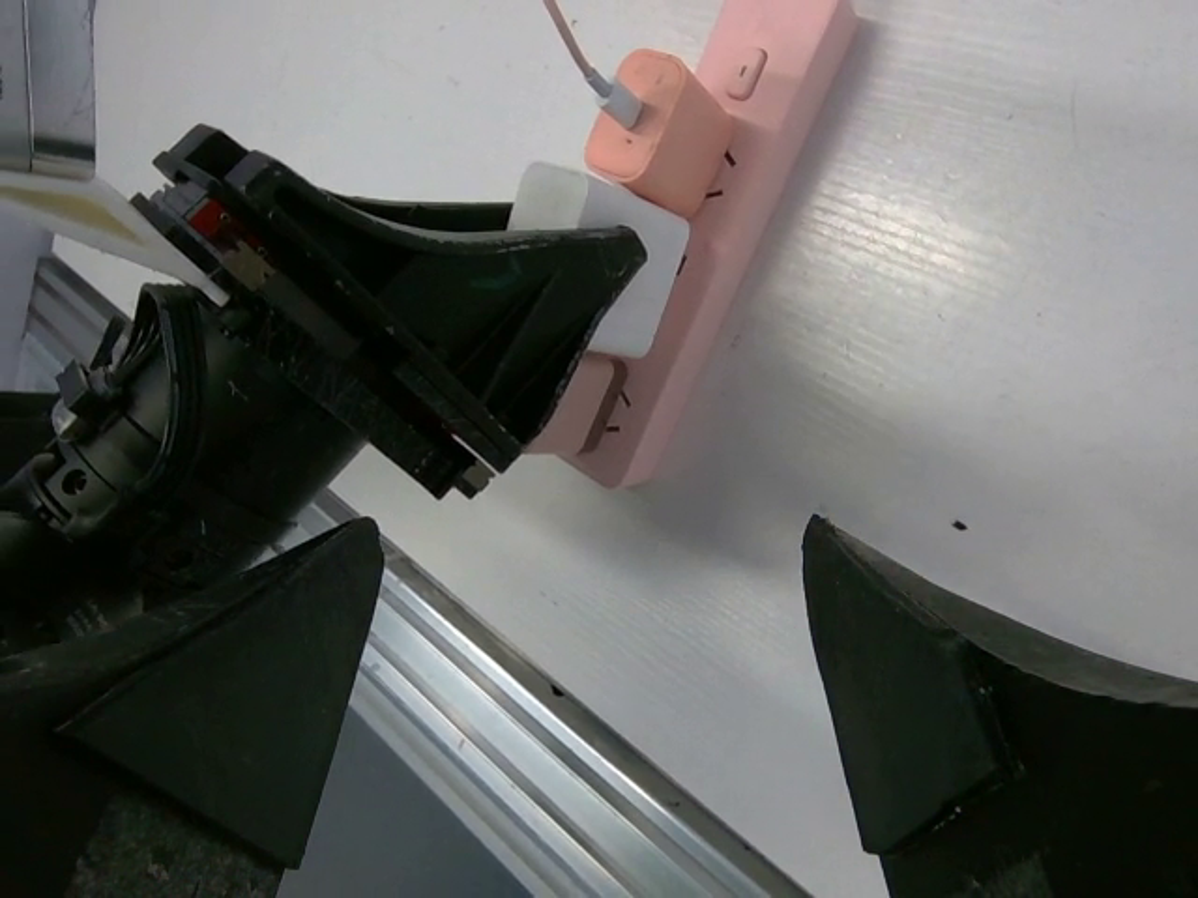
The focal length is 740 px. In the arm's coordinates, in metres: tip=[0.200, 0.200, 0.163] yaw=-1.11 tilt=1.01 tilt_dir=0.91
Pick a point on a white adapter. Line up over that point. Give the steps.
White adapter: pixel (558, 197)
Going straight down, the gripper lands at: (834, 492)
Gap right in the picture ≈ -0.058 m
Gap up in the picture ≈ 0.096 m
Picture right, in the arm's axes = (cos(yaw), sin(yaw)) = (cos(-1.11), sin(-1.11)) = (0.445, -0.896)
Picture up, in the arm's axes = (-sin(yaw), cos(yaw)) = (0.896, 0.445)
Move = gap right · picture right + gap up · picture up = -0.058 · (0.445, -0.896) + 0.096 · (0.896, 0.445) = (0.060, 0.095) m
Target = tip + move = (0.200, 0.200) + (0.060, 0.095) = (0.260, 0.295) m
Distance to move = √(0.060² + 0.095²) = 0.112 m
Already lined up (within 0.02 m)? 0.112 ≥ 0.02, so no
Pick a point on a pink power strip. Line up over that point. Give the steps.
Pink power strip: pixel (775, 51)
Going straight down, the gripper lands at: (834, 492)
Gap right in the picture ≈ -0.012 m
Gap up in the picture ≈ 0.156 m
Picture right, in the arm's axes = (cos(yaw), sin(yaw)) = (cos(-1.11), sin(-1.11)) = (0.445, -0.896)
Picture up, in the arm's axes = (-sin(yaw), cos(yaw)) = (0.896, 0.445)
Move = gap right · picture right + gap up · picture up = -0.012 · (0.445, -0.896) + 0.156 · (0.896, 0.445) = (0.134, 0.080) m
Target = tip + move = (0.200, 0.200) + (0.134, 0.080) = (0.334, 0.280) m
Distance to move = √(0.134² + 0.080²) = 0.156 m
Already lined up (within 0.02 m)? 0.156 ≥ 0.02, so no
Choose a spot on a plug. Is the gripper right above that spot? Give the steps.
Plug: pixel (667, 158)
Going straight down, the gripper lands at: (834, 492)
Gap right in the picture ≈ -0.036 m
Gap up in the picture ≈ 0.113 m
Picture right, in the arm's axes = (cos(yaw), sin(yaw)) = (cos(-1.11), sin(-1.11)) = (0.445, -0.896)
Picture up, in the arm's axes = (-sin(yaw), cos(yaw)) = (0.896, 0.445)
Move = gap right · picture right + gap up · picture up = -0.036 · (0.445, -0.896) + 0.113 · (0.896, 0.445) = (0.085, 0.083) m
Target = tip + move = (0.200, 0.200) + (0.085, 0.083) = (0.285, 0.283) m
Distance to move = √(0.085² + 0.083²) = 0.119 m
Lined up (within 0.02 m)? 0.119 ≥ 0.02, so no
